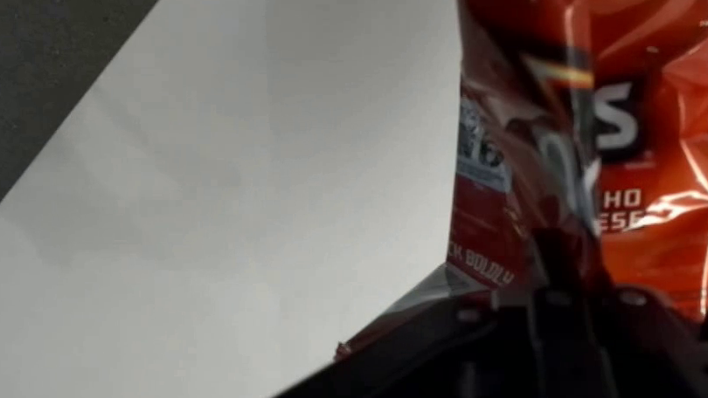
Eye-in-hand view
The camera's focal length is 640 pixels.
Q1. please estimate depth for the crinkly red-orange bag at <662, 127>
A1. ~13.4 cm

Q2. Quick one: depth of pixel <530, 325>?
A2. ~11.6 cm

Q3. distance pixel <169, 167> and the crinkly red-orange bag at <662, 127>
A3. ~24.9 cm

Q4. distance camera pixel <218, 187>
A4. ~32.7 cm

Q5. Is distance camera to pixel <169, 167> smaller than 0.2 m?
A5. no

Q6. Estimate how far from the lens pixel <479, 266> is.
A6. ~15.6 cm

